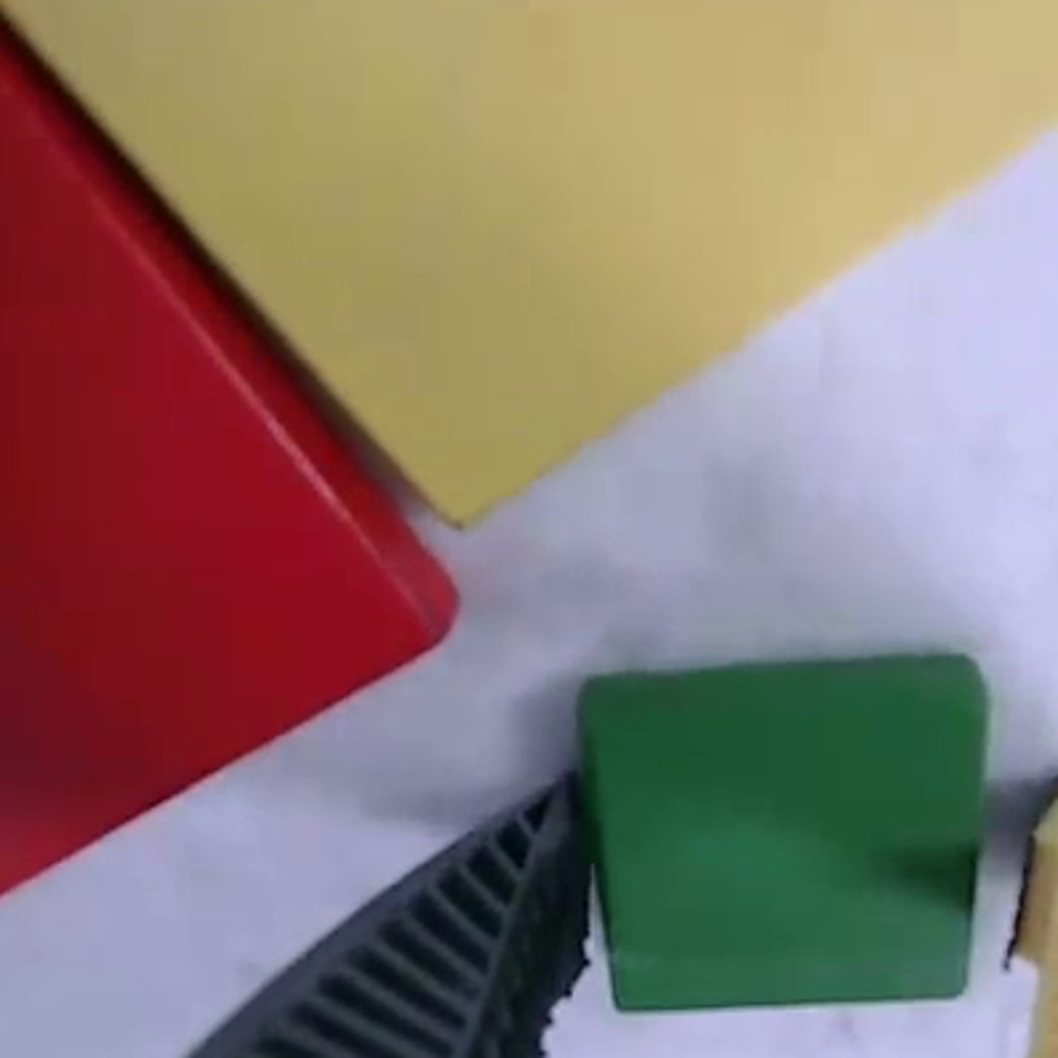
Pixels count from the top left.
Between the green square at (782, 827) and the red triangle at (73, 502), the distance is 7 centimetres.
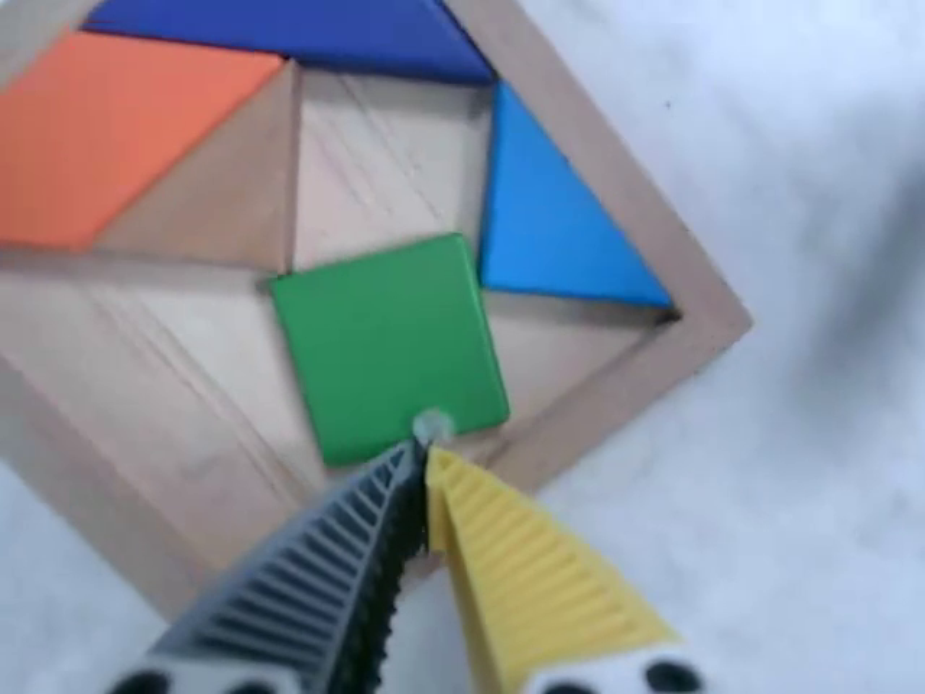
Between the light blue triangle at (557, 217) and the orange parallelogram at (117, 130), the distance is 7 centimetres.
